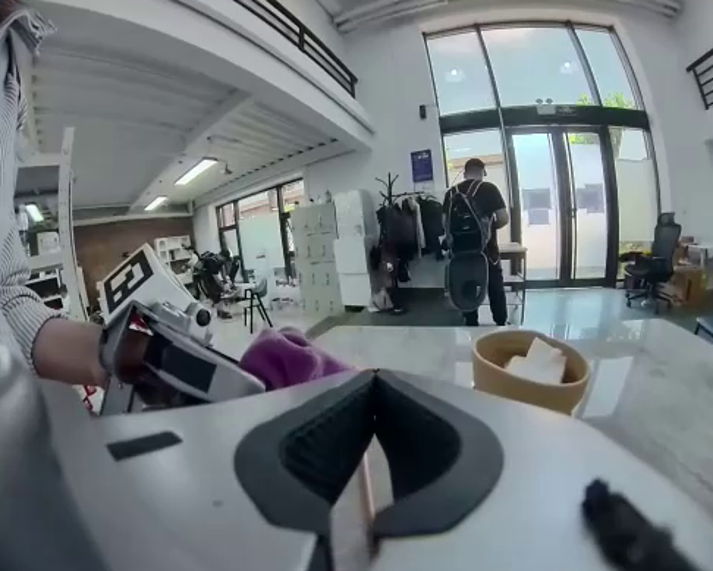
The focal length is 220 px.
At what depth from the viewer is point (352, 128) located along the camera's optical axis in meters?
2.547

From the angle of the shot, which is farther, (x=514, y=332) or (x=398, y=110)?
(x=398, y=110)

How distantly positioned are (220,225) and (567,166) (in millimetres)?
7017

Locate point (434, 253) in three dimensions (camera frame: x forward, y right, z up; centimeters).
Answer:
(288.6, 107.3, 43.3)

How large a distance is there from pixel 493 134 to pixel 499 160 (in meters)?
0.431

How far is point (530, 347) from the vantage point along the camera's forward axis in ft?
1.195

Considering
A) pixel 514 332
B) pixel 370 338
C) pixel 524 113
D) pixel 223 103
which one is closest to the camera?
pixel 514 332

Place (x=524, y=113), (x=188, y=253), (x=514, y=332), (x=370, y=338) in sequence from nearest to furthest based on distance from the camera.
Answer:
(x=514, y=332) < (x=370, y=338) < (x=524, y=113) < (x=188, y=253)

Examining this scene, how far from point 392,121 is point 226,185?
395.4cm

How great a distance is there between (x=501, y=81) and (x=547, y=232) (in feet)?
8.126

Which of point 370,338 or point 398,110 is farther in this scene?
point 398,110

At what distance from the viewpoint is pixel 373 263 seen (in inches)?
121.80

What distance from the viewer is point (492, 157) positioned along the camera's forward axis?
8.524 feet

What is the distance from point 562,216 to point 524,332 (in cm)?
340.4

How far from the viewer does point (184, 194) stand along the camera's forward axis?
4.363 meters

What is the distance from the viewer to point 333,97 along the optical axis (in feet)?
6.733

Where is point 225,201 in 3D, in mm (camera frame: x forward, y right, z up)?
(4800, -3239, 1960)

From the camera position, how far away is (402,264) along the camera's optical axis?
265.2 cm

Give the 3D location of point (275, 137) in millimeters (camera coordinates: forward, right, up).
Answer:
(2859, -1285, 2212)

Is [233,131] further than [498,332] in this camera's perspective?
Yes

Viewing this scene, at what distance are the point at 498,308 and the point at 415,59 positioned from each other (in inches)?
151.02

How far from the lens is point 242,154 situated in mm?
3214

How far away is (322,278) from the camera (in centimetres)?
357.4
